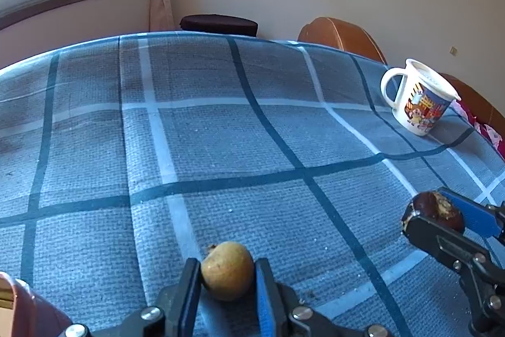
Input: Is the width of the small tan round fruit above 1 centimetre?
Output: yes
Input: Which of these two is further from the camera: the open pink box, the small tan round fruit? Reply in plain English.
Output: Between the open pink box and the small tan round fruit, the more distant from the lens is the small tan round fruit.
